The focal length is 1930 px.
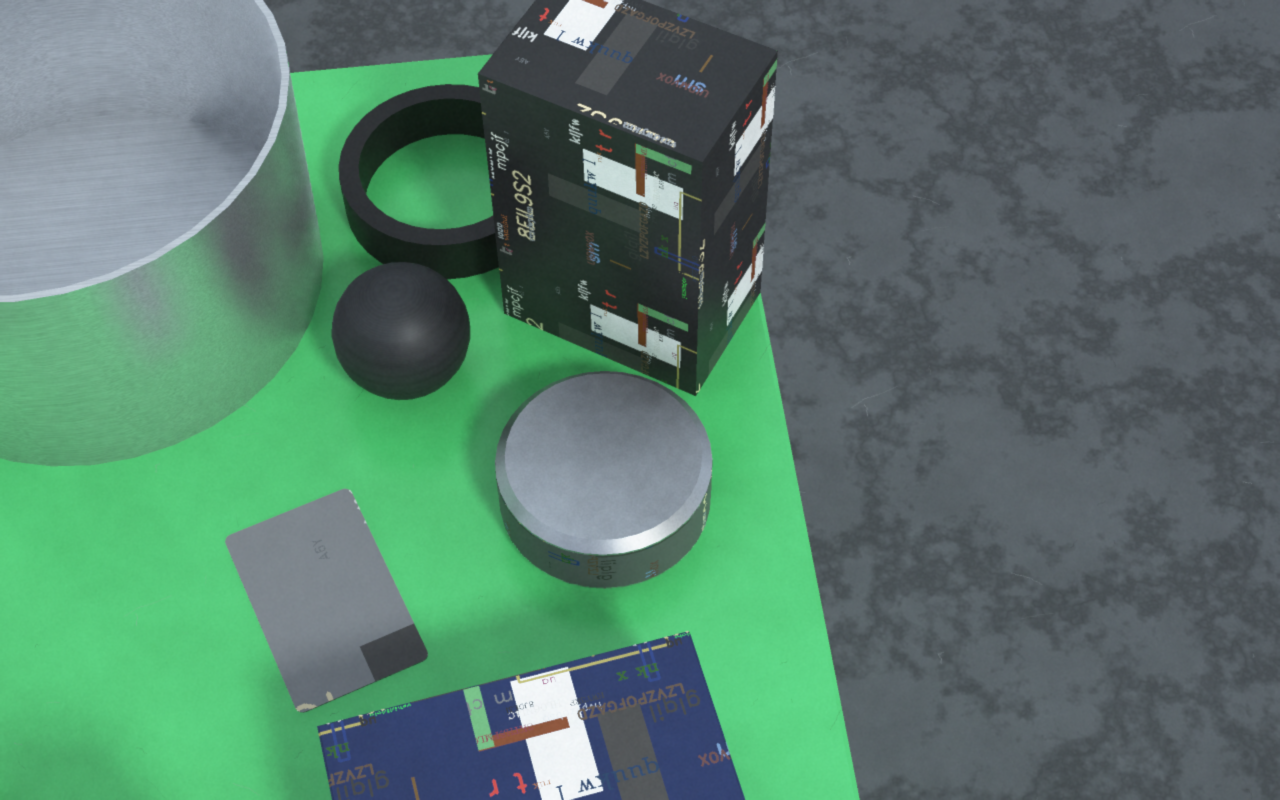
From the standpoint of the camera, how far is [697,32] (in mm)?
722

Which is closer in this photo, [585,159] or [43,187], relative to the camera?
[585,159]

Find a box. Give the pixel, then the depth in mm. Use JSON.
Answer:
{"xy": [629, 180], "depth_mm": 717}

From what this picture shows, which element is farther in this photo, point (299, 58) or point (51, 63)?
point (299, 58)

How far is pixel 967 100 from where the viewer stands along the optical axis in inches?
71.15

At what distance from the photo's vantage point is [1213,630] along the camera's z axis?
1.495 meters

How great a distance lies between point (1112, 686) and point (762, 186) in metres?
0.819

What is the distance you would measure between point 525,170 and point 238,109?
189mm

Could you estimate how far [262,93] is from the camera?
839mm

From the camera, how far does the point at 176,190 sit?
871mm

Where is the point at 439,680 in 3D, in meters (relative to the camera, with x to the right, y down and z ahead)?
(-0.077, 0.107, 0.738)

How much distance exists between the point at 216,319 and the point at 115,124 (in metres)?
0.184

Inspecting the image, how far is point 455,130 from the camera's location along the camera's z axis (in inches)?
35.11

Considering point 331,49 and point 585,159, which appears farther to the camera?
point 331,49

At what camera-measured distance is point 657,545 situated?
738 millimetres

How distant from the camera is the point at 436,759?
2.105 feet

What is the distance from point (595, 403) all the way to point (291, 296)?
0.139 m

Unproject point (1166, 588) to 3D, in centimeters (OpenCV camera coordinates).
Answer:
(41.3, 14.8, 151.6)
